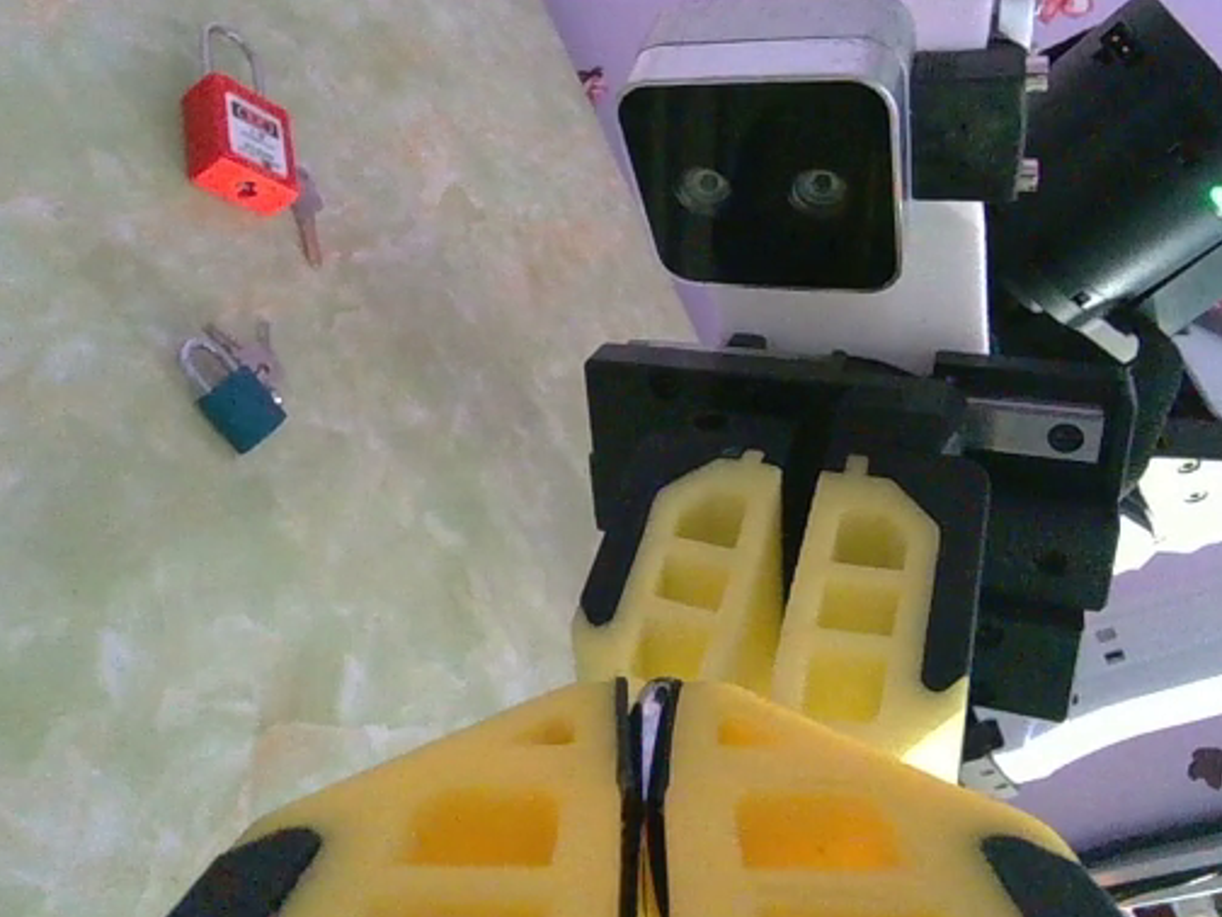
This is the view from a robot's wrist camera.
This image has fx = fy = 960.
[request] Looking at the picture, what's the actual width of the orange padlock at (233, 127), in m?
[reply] It's about 0.042 m across.
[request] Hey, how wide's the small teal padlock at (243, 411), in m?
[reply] Something like 0.022 m.
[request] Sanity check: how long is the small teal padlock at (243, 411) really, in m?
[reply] Around 0.043 m long.
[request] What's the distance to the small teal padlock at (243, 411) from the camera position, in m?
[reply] Its depth is about 0.331 m.
